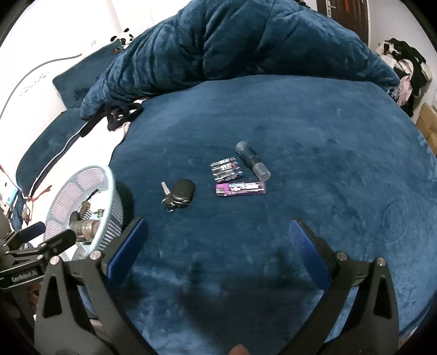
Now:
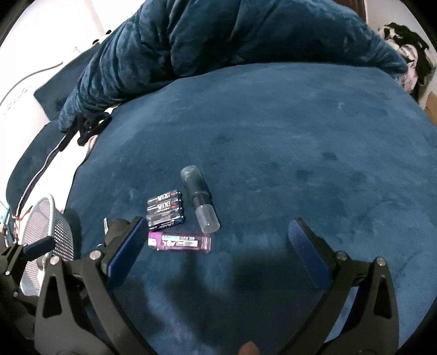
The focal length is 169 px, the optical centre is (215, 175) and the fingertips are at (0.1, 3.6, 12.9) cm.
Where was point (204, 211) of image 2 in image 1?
[259, 166]
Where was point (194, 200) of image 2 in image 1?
[250, 161]
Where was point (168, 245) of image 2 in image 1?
[235, 190]
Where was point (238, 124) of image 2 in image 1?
[270, 118]
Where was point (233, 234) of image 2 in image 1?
[279, 180]
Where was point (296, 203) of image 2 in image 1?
[315, 165]
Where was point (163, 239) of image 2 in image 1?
[230, 186]
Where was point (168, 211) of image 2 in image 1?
[231, 169]
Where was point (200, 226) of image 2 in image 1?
[258, 176]
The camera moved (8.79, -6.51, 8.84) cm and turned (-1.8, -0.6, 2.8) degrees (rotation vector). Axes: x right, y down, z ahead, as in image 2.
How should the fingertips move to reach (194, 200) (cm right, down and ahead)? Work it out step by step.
In image 1: (250, 161)
Lens distortion: small
With the camera's turn undone = (250, 161) rotated by (1.8, 0.6, -2.8) degrees = (251, 154)
Parallax in x = 251 − 194 = 57 px
Pixels from centre = 251 − 215 = 36 px
Depth = (focal length × move right − pixels from centre × move ahead) ÷ parallax = (169 × 8.79 − 36 × 8.84) ÷ 57 = (1485.51 − 318.24) ÷ 57 = 1167.27 ÷ 57 = 20.5 cm
Right of the camera = (x − centre x) × depth ÷ focal length = (194 − 215) × 20.5 ÷ 169 = -2.5 cm
Down from the camera = (y − centre y) × depth ÷ focal length = (200 − 175) × 20.5 ÷ 169 = 3.0 cm
Offset = (right, down, depth) − fingertips = (-2.5, 3.0, 20.5) − (0.1, 3.6, 12.9) = (-2.6, -0.6, 7.6) cm
Between the fingers? no
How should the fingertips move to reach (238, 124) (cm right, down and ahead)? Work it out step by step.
In image 1: (270, 118)
Lens distortion: too large to triangulate
Depth by eye ≈ 27.6 cm
Right of the camera ≈ 3.9 cm
Down from the camera ≈ -8.7 cm
Offset = (right, down, depth) − fingertips = (3.9, -8.7, 27.6) − (0.1, 3.6, 12.9) = (3.8, -12.3, 14.7) cm
Between the fingers? no
